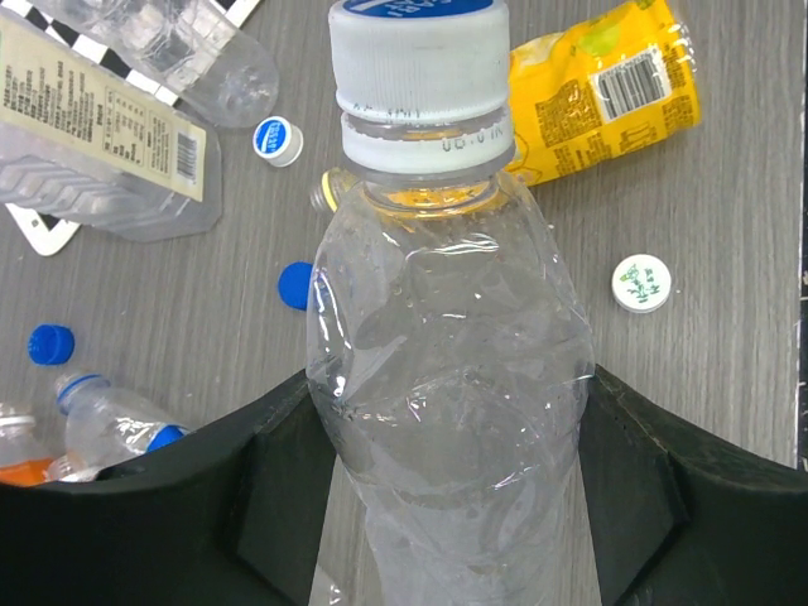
To pick up the plain blue cap at 49,346, how wide is it across? Give it in centimetres. Just the number.
Answer: 3.2
